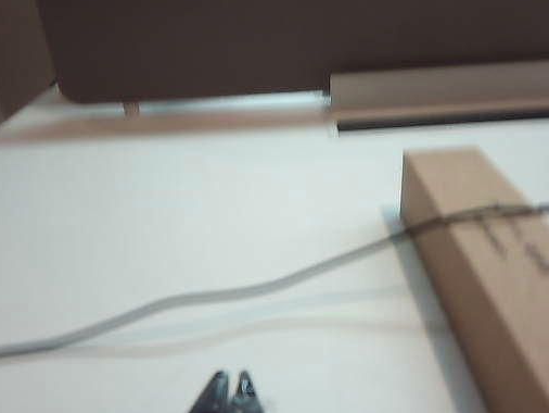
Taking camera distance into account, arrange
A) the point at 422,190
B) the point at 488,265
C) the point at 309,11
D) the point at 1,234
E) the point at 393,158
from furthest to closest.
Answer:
the point at 309,11
the point at 393,158
the point at 1,234
the point at 422,190
the point at 488,265

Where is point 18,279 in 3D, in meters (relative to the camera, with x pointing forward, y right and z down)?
(0.420, -0.214, 0.061)

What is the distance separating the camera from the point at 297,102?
2.645 feet

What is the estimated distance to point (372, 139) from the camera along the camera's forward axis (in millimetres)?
644

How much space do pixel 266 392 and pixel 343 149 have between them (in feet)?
1.252

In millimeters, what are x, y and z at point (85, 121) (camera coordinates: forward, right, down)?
(784, -300, -135)

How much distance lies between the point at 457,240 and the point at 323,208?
0.628 feet

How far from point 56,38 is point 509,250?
0.689 metres

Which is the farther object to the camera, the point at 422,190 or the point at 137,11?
the point at 137,11

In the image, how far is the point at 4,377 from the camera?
0.328 meters

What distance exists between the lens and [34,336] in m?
0.360

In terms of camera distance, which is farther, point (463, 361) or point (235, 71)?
point (235, 71)

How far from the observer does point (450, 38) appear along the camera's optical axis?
2.385 feet

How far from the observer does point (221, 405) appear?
0.089 m

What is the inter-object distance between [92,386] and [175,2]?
55.6cm

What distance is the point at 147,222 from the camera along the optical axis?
49.1 cm

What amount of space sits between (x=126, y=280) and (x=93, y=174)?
236 mm

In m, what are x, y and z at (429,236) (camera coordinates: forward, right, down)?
(0.378, 0.119, 0.023)

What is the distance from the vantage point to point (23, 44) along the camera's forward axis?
101.01 inches

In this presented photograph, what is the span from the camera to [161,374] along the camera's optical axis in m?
0.322

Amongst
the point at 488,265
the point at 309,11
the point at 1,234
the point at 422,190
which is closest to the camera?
the point at 488,265

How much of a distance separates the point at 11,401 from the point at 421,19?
0.677 meters

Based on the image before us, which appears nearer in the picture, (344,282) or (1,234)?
(344,282)
